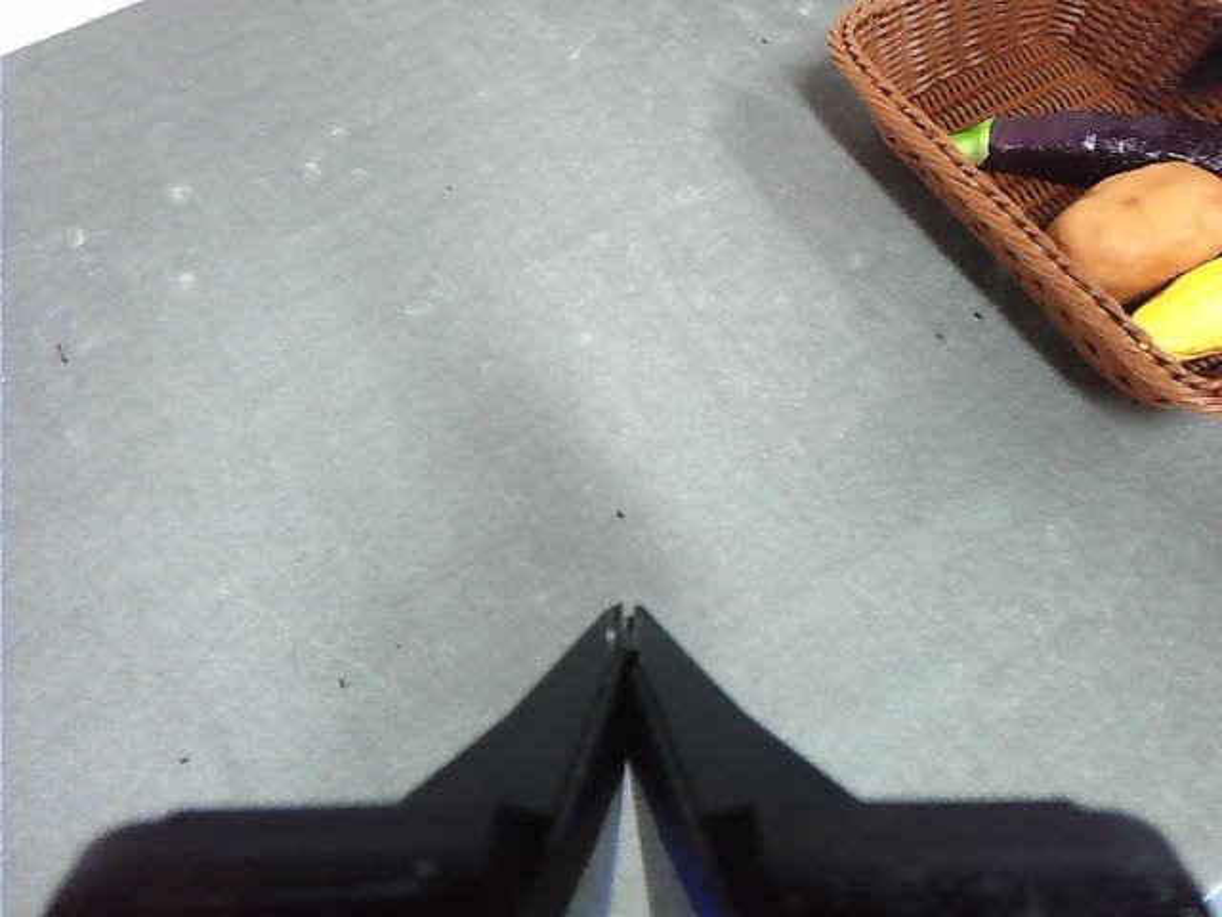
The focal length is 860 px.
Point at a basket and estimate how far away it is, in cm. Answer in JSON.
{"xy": [936, 65], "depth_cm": 52.1}
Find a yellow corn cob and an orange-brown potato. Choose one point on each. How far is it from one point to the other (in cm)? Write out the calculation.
Yellow corn cob: pixel (1180, 316), depth ~ 40.8 cm
Orange-brown potato: pixel (1142, 228), depth ~ 41.6 cm
Offset in the image plane ~ 4.5 cm
Depth offset = 41.6 - 40.8 = 0.8 cm
Total distance = sqrt(offset in the image plane**2 + depth offset**2) = sqrt(4.5**2 + 0.8**2) = 4.6 cm
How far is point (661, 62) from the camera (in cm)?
56.1
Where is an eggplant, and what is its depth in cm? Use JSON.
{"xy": [1075, 148], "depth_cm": 46.2}
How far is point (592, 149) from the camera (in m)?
0.531
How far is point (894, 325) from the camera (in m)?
0.458
